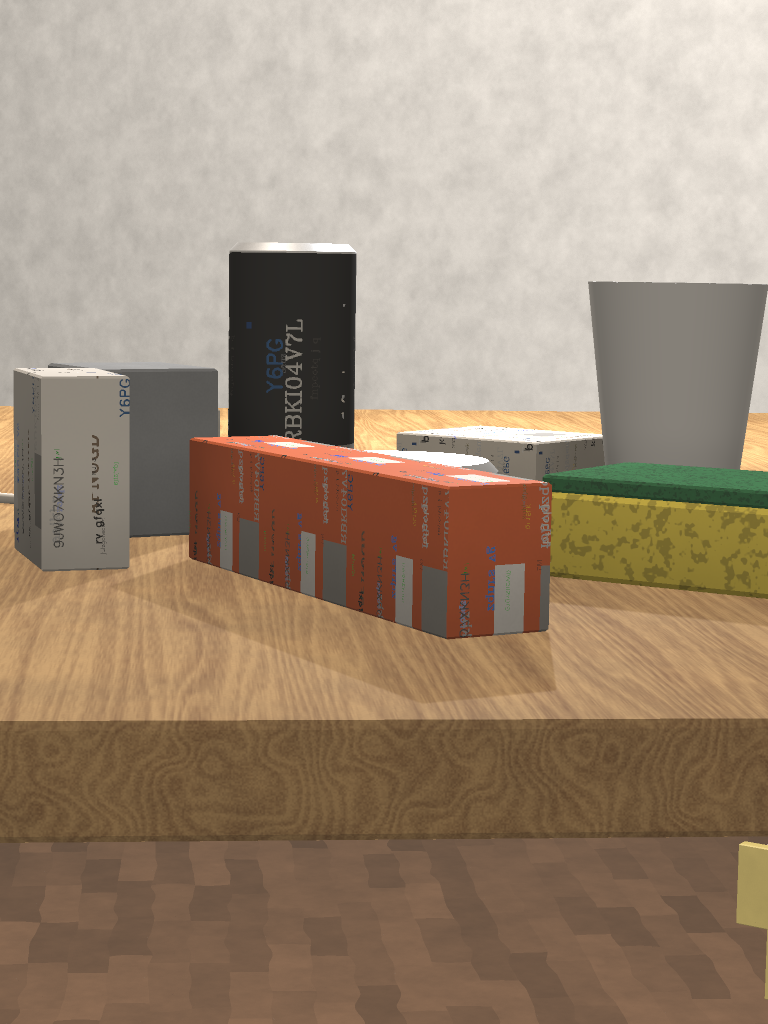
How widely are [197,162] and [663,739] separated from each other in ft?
12.16

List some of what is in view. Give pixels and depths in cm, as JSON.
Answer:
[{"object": "cup", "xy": [676, 369], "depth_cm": 95.1}]

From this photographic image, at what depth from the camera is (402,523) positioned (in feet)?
2.13

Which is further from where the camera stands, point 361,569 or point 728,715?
point 361,569

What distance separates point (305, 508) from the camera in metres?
0.71

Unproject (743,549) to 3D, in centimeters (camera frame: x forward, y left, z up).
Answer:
(72.0, -12.2, -1.3)

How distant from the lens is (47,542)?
756mm

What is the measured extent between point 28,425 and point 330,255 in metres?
0.33

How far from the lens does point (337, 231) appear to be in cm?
395.6

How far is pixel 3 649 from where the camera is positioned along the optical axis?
60.3cm

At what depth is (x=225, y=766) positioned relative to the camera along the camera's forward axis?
1.682 ft

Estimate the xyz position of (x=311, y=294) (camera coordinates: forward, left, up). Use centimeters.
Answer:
(107.2, 3.7, 11.0)

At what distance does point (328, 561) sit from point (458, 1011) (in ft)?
6.23

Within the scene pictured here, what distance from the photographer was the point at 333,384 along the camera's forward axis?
42.69 inches

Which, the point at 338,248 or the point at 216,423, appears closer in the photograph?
the point at 216,423

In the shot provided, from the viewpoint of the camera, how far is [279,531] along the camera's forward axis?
0.73m

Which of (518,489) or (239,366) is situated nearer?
(518,489)

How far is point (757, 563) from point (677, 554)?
0.098ft
